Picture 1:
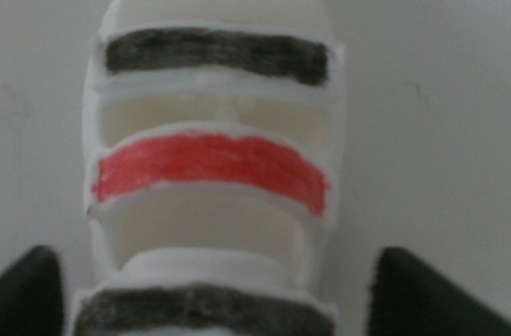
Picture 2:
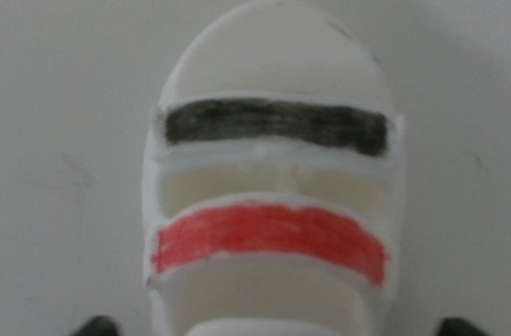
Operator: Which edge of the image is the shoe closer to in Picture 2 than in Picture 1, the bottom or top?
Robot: Bottom.
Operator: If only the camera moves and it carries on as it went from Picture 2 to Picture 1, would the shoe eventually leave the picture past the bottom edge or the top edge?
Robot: The top edge.
